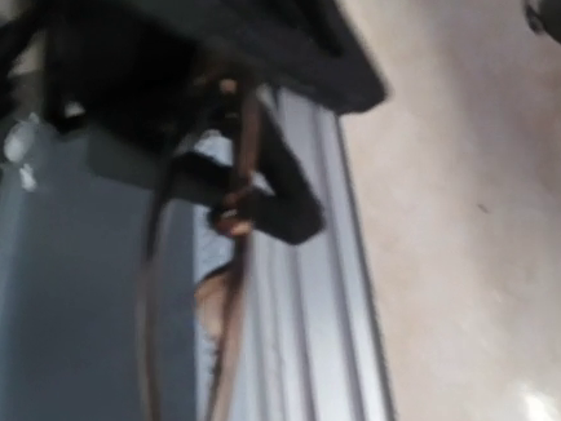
Q1. quick q: the point at (472, 164) farther from cam than the point at (412, 72)?
A1. nope

Q2. Going by depth from the camera, is the point at (102, 413) the nearer one relative to the point at (53, 89)?
A2. nope

Q3. Checking: how far is the point at (472, 164) from the point at (412, 72)?
A3. approx 84 millimetres

Q4. How far apart, point to point, are the point at (272, 295) and the point at (104, 38)?
A4. It comes to 222 millimetres.

Q5. Compute the norm of the vector from the point at (169, 379) to the point at (53, 89).
A5. Somewhere around 251 millimetres.

Q6. How far away from the viewer does the point at (169, 379) sit?
A6. 416 millimetres, roughly.

